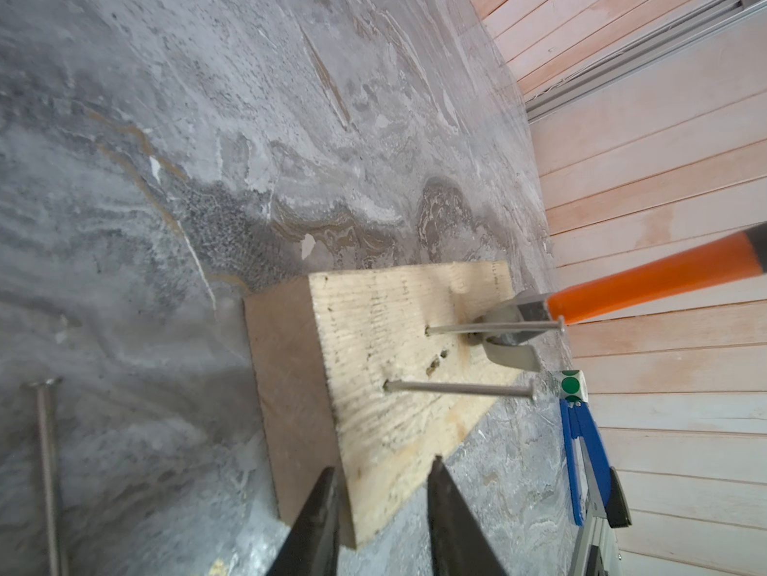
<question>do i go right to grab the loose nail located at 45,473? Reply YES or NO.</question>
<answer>NO</answer>
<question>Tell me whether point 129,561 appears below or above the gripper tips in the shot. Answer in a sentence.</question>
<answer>Point 129,561 appears below the gripper tips in the shot.</answer>
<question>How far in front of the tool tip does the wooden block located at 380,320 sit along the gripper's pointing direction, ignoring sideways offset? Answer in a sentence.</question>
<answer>To be level with the wooden block located at 380,320, the gripper must still advance 4.0 cm.</answer>
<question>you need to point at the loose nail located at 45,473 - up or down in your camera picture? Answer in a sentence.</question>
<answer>From the wrist cam's viewpoint, getting the tool on the loose nail located at 45,473 means going up.</answer>
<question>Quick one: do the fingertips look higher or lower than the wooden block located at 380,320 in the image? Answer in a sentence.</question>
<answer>The fingertips are lower in the image.</answer>
